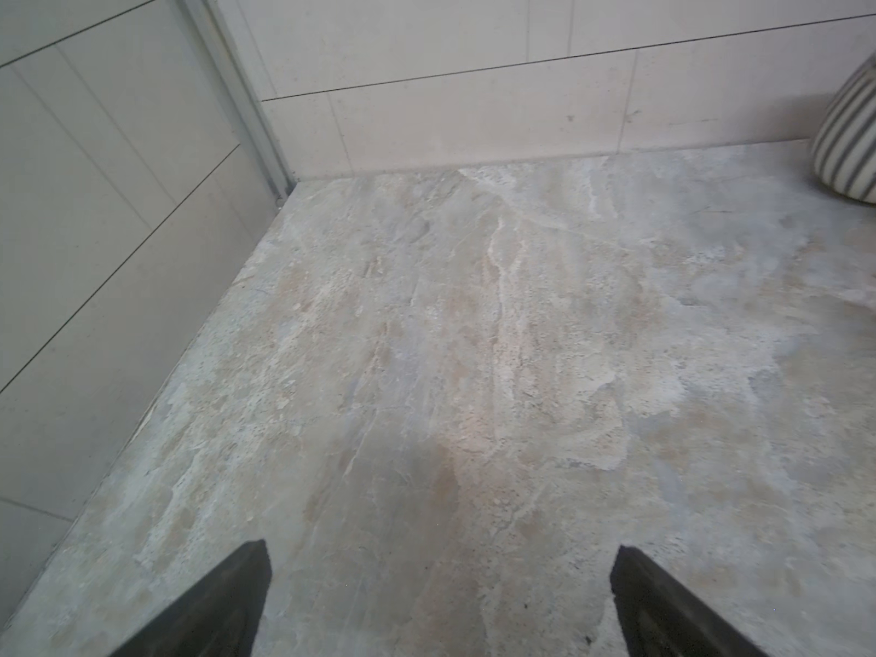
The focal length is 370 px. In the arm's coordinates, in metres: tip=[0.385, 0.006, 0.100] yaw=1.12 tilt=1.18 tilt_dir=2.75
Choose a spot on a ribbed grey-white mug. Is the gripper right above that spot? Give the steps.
Ribbed grey-white mug: at (869, 154)
Where the gripper would land: (477, 606)
Gap right in the image ≈ 0.274 m
Gap up in the image ≈ 0.214 m
Image right, in the arm's axes = (cos(yaw), sin(yaw)) = (cos(1.12), sin(1.12)) = (0.436, 0.900)
Image up, in the arm's axes = (-sin(yaw), cos(yaw)) = (-0.900, 0.436)
Move = gap right * image right + gap up * image up = 0.274 * (0.436, 0.900) + 0.214 * (-0.900, 0.436) = (-0.073, 0.340) m
Goal = tip + move = (0.385, 0.006) + (-0.073, 0.340) = (0.312, 0.346) m
Length of the move = sqrt((-0.073)^2 + 0.340^2) = 0.348 m
Lined up (within 0.02 m)? 0.348 >= 0.02, so no
